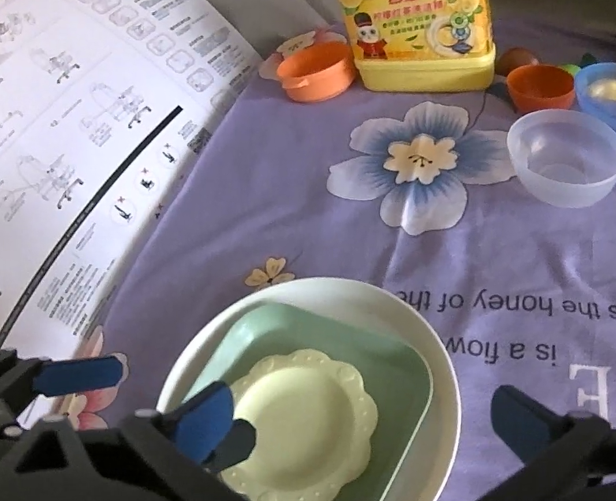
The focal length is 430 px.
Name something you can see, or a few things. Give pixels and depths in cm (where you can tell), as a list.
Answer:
- purple floral cloth (604,250): 24.2 cm
- clear bowl (566,156)
- instruction sheet (27,134): 41.9 cm
- cream scalloped plate (307,418): 23.3 cm

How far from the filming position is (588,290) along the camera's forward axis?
0.230m

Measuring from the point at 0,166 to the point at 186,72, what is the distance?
291 mm

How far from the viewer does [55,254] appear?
405mm

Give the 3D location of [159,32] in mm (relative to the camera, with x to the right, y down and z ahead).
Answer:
(-229, -327, 557)

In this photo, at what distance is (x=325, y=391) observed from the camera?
0.784ft

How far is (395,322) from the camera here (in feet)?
0.808

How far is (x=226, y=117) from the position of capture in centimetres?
51.4

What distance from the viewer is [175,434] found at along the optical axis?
0.093 metres

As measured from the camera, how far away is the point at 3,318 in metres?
0.356

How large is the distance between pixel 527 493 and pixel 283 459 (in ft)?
0.630

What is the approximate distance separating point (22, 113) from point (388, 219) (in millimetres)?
451

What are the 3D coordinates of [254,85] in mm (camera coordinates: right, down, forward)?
(-76, -224, 551)

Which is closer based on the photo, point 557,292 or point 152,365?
point 557,292

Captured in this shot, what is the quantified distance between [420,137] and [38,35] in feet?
1.726

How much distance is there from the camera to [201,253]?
0.377 metres

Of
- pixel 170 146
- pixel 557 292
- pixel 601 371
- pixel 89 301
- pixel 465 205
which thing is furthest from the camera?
pixel 170 146

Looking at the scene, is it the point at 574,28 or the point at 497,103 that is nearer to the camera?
the point at 497,103
